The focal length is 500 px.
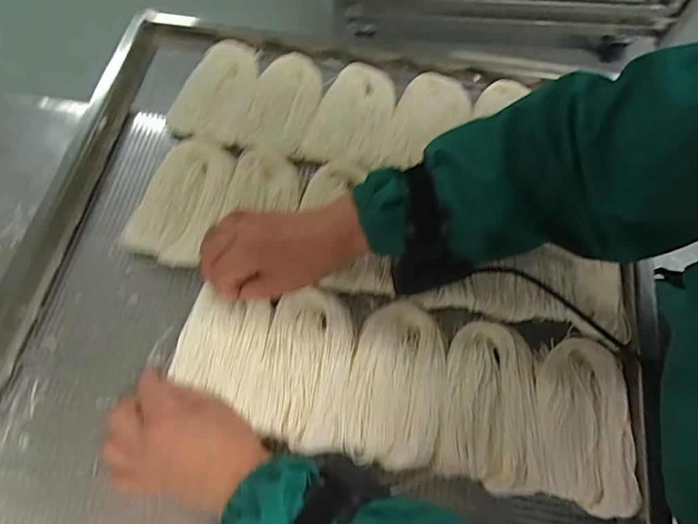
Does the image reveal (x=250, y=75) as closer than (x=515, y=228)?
No

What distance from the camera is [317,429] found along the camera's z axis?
42.1 cm

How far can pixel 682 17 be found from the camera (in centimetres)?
124.6

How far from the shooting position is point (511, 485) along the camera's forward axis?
1.336 feet

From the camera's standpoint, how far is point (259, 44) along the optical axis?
0.605m

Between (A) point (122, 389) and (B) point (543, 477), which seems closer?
(B) point (543, 477)

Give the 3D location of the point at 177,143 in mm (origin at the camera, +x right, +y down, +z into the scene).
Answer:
(-189, -130, 547)

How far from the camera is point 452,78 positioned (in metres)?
0.601

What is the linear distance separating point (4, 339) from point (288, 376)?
274 mm

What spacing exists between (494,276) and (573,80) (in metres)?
0.178

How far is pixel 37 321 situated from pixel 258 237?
243mm

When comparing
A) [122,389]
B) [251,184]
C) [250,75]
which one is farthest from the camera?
[250,75]

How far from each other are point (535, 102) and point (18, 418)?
513mm

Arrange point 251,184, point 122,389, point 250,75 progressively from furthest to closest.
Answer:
point 250,75 > point 251,184 > point 122,389

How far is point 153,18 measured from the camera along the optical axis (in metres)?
0.629

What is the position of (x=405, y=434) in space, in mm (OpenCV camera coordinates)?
(48, 147, 425)

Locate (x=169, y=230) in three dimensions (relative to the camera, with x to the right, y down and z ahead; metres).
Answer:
(-0.179, -0.031, 0.494)

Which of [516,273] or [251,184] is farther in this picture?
[251,184]

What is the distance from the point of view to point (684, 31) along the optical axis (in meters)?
1.259

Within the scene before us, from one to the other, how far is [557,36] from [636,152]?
57.43 inches

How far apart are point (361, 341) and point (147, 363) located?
0.199 metres

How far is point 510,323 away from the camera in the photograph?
18.40 inches

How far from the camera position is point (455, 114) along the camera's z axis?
575 mm
